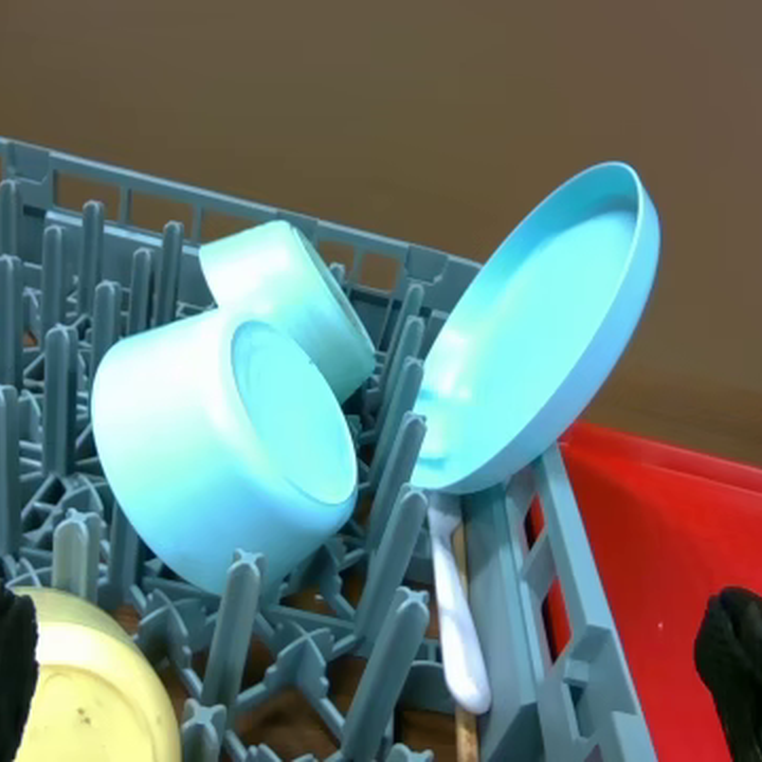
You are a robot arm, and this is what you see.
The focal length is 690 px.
The left/right gap between the gripper fingers and the white fork measures 3.6 centimetres right.
Relative to my fingers, the plate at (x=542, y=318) is on my right.
The left-right offset of the cup with respect to the end effector is 5.4 centimetres left.
Along where the gripper points, the separation between its tips and the plate is 27.8 centimetres.
Aiming the end effector at the white fork requires, in the camera image, a move down.
The off-center distance of the bowls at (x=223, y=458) from the gripper centerline is 4.9 centimetres left.
